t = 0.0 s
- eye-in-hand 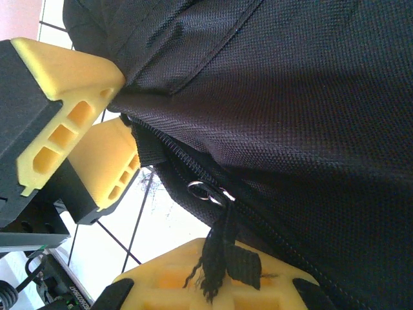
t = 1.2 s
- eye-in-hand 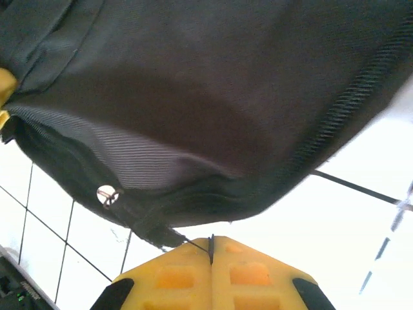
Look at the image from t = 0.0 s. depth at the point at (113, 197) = 15.7 cm
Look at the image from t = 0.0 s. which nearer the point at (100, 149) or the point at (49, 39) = the point at (100, 149)
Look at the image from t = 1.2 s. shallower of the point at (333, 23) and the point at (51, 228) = the point at (333, 23)
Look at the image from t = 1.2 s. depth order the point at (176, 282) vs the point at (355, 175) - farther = the point at (355, 175)
